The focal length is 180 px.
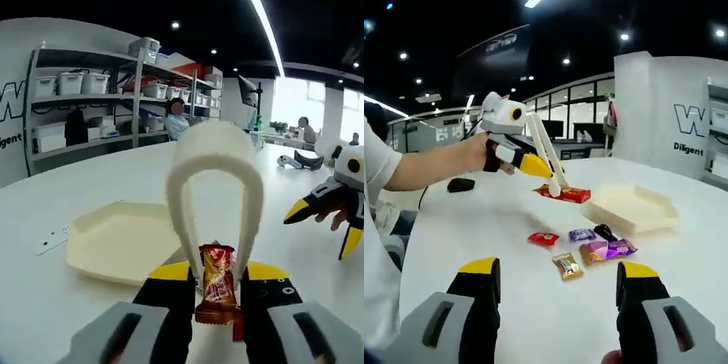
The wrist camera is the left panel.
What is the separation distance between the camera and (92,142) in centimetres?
194.6

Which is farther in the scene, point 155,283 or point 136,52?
point 136,52

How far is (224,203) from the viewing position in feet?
1.432

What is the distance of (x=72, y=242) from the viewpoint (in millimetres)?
242

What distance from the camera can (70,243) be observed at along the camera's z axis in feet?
0.769

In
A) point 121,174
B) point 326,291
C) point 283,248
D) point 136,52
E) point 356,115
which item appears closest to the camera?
point 326,291

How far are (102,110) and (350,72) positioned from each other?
570.2 cm

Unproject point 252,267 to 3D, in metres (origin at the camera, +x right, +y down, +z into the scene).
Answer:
(0.038, 0.050, 0.089)

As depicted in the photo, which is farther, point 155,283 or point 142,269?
point 142,269

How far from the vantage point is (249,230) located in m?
0.061

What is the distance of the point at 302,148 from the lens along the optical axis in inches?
110.03

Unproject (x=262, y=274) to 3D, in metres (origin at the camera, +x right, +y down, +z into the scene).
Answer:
(0.041, 0.050, 0.081)

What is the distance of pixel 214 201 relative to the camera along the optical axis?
44.9 centimetres

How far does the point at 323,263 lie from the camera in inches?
8.16

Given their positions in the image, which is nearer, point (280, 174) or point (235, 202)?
point (235, 202)

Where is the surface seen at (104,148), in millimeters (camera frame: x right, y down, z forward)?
(-1212, -508, 2581)

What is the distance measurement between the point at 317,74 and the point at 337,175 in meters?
5.720

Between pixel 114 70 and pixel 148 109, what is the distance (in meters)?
1.102

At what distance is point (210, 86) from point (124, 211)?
437.3 cm

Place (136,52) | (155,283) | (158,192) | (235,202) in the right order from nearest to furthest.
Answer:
(155,283) → (235,202) → (158,192) → (136,52)

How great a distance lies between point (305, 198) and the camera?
231 mm

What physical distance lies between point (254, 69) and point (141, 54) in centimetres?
421.4

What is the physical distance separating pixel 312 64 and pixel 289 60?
2.164ft
